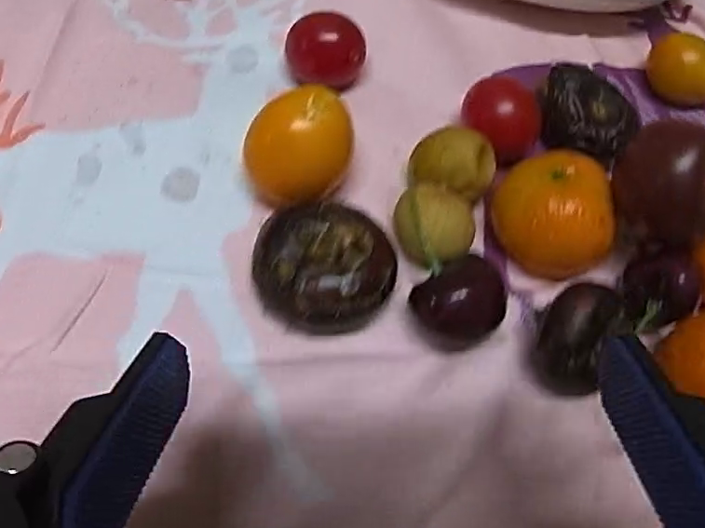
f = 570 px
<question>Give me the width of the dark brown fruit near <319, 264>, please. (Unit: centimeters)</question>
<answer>4.1</answer>
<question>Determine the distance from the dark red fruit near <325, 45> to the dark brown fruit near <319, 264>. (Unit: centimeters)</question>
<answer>9.0</answer>
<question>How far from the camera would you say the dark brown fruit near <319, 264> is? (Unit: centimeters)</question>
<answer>15.7</answer>
